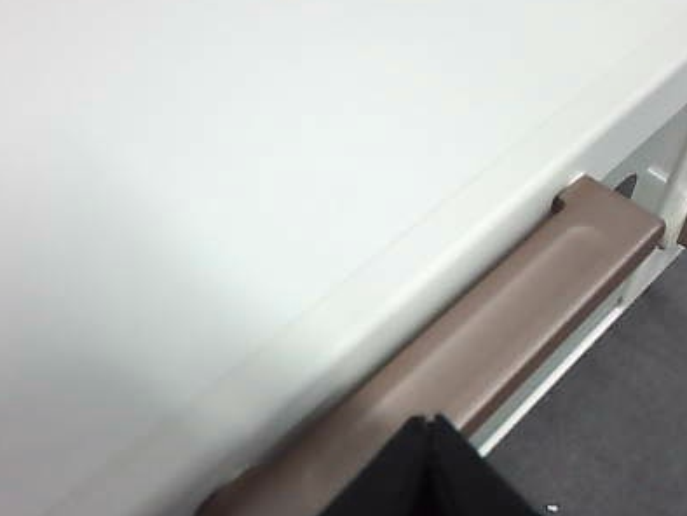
> Which is closer to the camera if you compare the spot at (651, 495) and the spot at (459, 230)?
The spot at (459, 230) is the nearer one.
> What distance separates the spot at (152, 276) from the camera (inches)?
Its depth is about 7.4 inches.
> Find the distance between the spot at (108, 88) and the camera. (in inches)
Around 9.0 inches.
> Looking at this photo, is the spot at (150, 410) or the spot at (529, 161) farther from where the picture was taken?
The spot at (529, 161), by depth.
> Check whether the distance from the camera to the spot at (319, 386) is below 10 inches.
yes
